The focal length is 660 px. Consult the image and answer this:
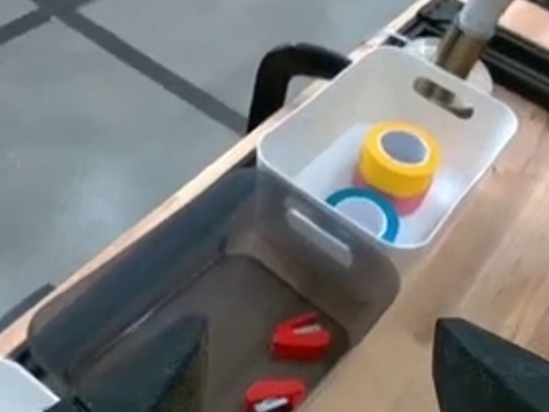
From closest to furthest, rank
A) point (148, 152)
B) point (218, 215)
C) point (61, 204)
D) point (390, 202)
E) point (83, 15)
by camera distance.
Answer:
point (218, 215) < point (390, 202) < point (61, 204) < point (148, 152) < point (83, 15)

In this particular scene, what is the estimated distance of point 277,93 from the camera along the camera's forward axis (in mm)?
643

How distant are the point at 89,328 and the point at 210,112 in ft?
5.247

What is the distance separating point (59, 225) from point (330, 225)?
129.6cm

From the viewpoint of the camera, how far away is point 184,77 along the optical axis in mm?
2073

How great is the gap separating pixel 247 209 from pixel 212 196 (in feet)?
0.131

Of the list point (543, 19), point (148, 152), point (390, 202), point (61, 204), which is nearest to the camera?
point (390, 202)

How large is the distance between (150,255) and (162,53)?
1.807 meters

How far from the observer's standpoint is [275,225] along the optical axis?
1.575ft

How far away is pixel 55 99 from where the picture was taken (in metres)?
1.917

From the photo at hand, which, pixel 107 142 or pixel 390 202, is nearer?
pixel 390 202

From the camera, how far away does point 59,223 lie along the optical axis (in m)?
1.615

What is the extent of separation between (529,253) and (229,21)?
1.924 metres

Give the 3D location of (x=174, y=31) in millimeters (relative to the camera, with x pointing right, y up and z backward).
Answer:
(-338, 586, -2236)

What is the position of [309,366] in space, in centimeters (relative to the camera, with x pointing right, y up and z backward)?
(2.5, -11.3, -45.3)

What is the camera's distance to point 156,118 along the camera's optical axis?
1923mm

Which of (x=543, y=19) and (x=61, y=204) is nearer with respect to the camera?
(x=543, y=19)

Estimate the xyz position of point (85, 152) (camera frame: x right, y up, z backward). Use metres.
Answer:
(-0.517, 0.145, -1.792)

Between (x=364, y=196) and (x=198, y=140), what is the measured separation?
55.19 inches

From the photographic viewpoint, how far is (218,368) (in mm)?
441

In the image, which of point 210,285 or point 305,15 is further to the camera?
point 305,15

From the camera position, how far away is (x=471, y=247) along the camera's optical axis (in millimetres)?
553

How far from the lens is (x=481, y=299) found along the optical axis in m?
0.518
